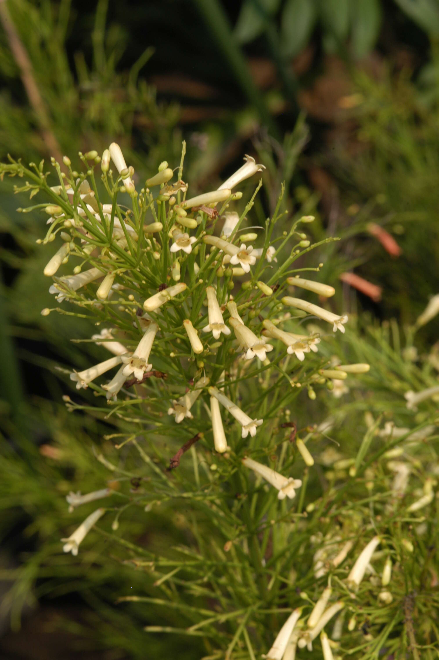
Can you tell how far the slender flower tube located at (317, 312) is from the camera? Don't use digits.
=> twenty-nine centimetres
Less than 10 centimetres from the camera: is that where the spot at pixel (76, 231) is? Return a boolean.
=> false
Along the viewing direction, how far away is the spot at pixel (142, 250)? Don't use digits.
=> twenty-seven centimetres
Based on this photo, what's the distance between the slender flower tube located at (317, 312) and the spot at pixel (142, 250)? Don't use digits.
=> seven centimetres
Please tell me the depth of the spot at pixel (171, 174) as seen from the camera. Don't use digits.
=> twenty-seven centimetres
How far off is the spot at pixel (164, 268) from whoever took this picture? Don't use digits.
=> twenty-eight centimetres
What's the straight distance from the spot at pixel (164, 268) over to the spot at pixel (171, 174)? Don't use digits.
=> three centimetres
